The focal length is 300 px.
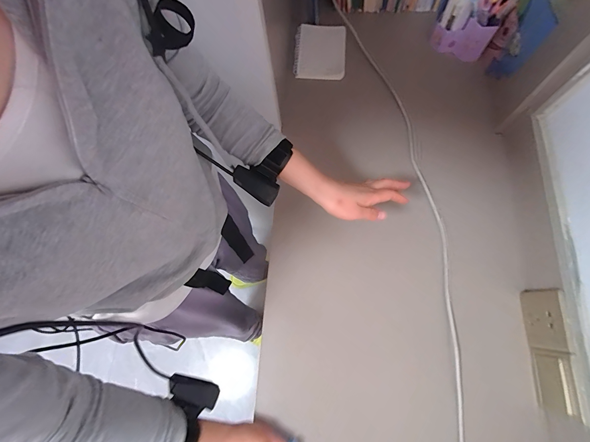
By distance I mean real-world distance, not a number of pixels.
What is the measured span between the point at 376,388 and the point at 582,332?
30.8 cm

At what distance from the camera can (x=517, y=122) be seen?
553 millimetres

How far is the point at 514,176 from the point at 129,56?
2.069 ft

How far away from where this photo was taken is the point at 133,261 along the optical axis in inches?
10.83

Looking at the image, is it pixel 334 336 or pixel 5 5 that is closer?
pixel 5 5

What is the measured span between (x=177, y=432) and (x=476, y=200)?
631 mm

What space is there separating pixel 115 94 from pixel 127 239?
11.6 cm

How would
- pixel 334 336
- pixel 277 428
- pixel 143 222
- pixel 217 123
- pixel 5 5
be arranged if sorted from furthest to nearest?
pixel 334 336 > pixel 277 428 > pixel 217 123 > pixel 143 222 > pixel 5 5

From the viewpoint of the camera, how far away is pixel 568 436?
1.427 feet

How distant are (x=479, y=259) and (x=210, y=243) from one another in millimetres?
491

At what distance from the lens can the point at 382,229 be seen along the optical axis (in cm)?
57.9

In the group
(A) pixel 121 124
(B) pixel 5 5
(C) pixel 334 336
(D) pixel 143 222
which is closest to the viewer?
(B) pixel 5 5

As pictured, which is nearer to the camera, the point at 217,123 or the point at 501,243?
the point at 217,123

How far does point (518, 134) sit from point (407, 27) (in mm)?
376

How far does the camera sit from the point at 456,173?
2.065 ft

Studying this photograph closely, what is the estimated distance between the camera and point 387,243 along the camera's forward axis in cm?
57.5

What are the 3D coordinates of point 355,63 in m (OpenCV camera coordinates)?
(0.137, -0.358, 0.677)

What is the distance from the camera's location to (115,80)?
210 mm

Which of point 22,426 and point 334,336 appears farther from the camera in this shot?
point 334,336

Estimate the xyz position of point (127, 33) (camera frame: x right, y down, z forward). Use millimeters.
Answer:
(-112, -125, 199)

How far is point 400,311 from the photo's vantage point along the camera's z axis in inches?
21.37

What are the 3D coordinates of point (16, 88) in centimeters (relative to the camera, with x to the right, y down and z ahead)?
(-16.0, -7.6, 17.1)

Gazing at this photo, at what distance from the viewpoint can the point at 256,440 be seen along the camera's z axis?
44.3 cm
